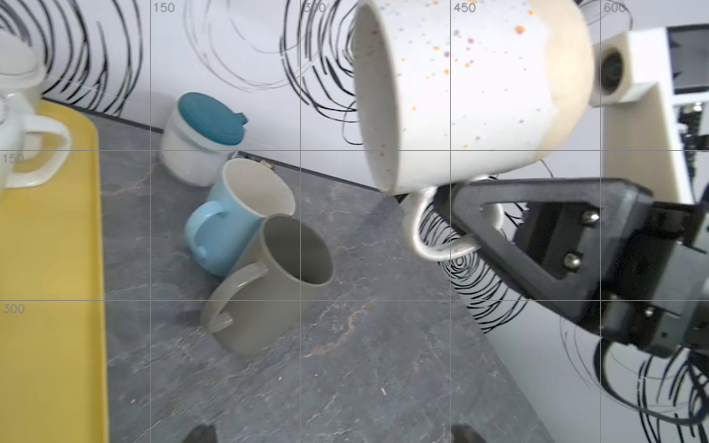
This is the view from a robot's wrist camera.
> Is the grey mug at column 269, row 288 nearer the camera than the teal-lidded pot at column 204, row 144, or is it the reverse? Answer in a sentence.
That's the grey mug.
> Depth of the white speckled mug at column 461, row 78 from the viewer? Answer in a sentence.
I'd estimate 15.8cm.
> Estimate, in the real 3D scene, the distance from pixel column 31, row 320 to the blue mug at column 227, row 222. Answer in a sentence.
That's roughly 16.3cm.
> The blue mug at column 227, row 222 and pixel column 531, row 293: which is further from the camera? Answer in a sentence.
I think the blue mug at column 227, row 222.
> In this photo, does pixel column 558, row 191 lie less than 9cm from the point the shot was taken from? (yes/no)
no
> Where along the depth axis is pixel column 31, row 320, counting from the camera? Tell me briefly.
27.3cm from the camera.
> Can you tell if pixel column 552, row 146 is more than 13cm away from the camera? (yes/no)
yes
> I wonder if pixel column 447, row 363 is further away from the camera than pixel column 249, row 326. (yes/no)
yes
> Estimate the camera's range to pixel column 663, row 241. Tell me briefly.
Roughly 17.8cm from the viewpoint.
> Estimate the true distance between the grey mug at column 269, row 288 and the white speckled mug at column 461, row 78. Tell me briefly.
Just about 22.7cm.
